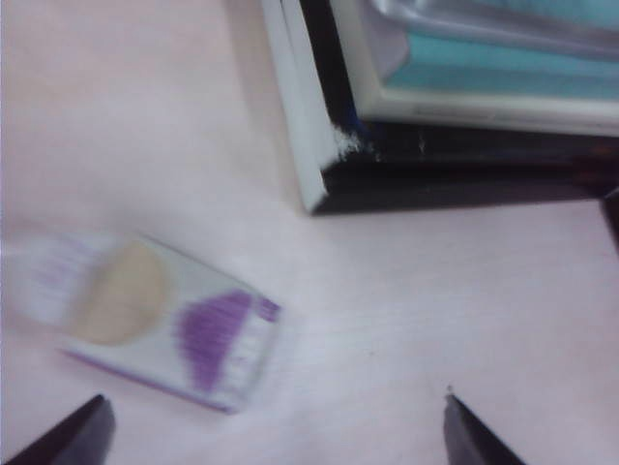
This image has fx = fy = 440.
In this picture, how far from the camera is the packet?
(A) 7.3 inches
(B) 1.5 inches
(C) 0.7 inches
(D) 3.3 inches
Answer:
A
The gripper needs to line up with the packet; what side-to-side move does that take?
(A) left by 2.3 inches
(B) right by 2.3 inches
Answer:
A
